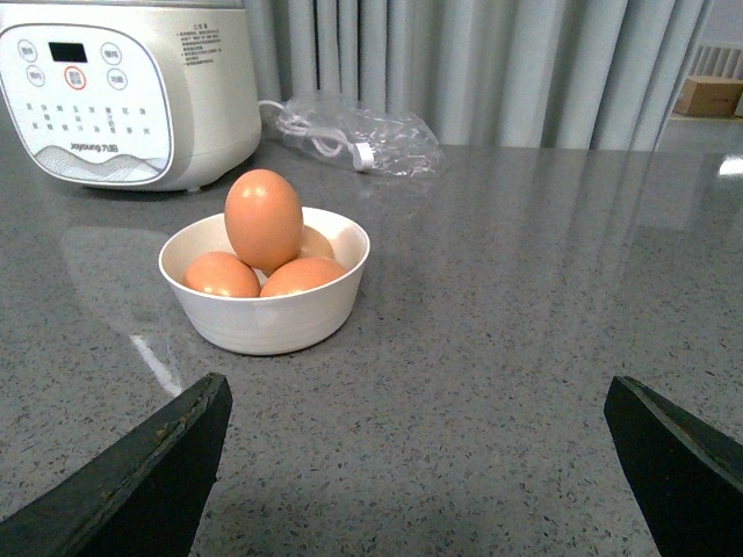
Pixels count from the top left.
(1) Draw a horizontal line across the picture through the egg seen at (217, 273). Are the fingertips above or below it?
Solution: below
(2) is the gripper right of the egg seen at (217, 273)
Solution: yes
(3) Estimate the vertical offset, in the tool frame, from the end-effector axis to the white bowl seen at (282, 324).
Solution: down by 65 millimeters
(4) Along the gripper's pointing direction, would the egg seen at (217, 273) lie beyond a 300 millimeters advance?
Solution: no
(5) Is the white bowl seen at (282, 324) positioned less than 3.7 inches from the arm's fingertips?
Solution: no
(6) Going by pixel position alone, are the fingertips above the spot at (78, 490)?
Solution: yes
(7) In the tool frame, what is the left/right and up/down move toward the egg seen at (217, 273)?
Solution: left by 93 millimeters and down by 51 millimeters
